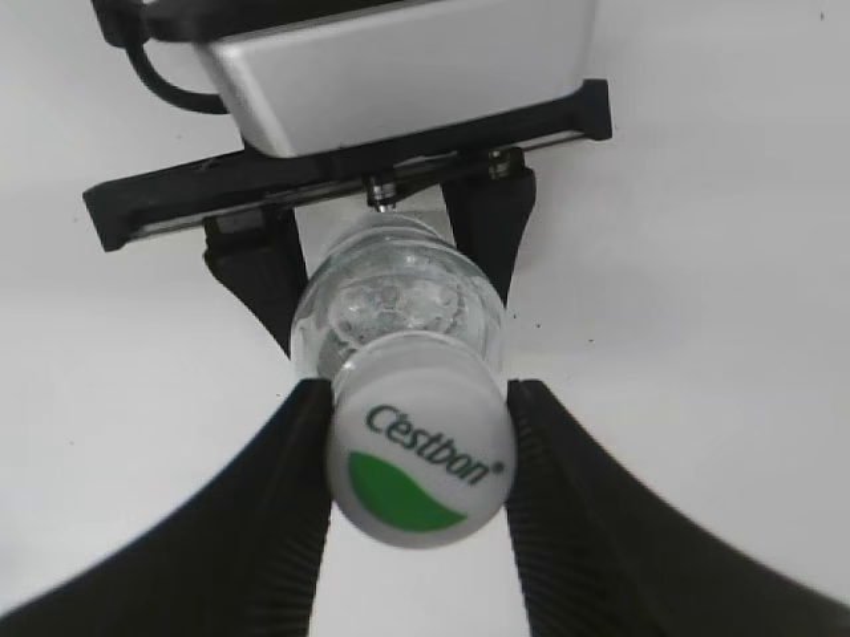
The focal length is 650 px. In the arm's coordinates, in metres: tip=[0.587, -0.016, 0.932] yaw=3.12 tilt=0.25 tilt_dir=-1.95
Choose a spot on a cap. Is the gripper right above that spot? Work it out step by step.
Cap: pixel (420, 454)
Going straight down, the gripper lands at: (422, 430)
Offset right in the image ≈ -0.002 m
Offset up in the image ≈ 0.004 m
Image right, in the arm's axes = (cos(yaw), sin(yaw)) = (cos(3.12), sin(3.12)) = (-1.000, 0.022)
Image up, in the arm's axes = (-sin(yaw), cos(yaw)) = (-0.022, -1.000)
Move = offset right · image right + offset up · image up = -0.002 · (-1.000, 0.022) + 0.004 · (-0.022, -1.000) = (0.002, -0.004) m
Target = tip + move = (0.587, -0.016) + (0.002, -0.004) = (0.589, -0.020) m
Length of the move = √(0.002² + (-0.004)²) = 0.004 m
Lined up (within 0.02 m)? 0.004 < 0.02, so yes
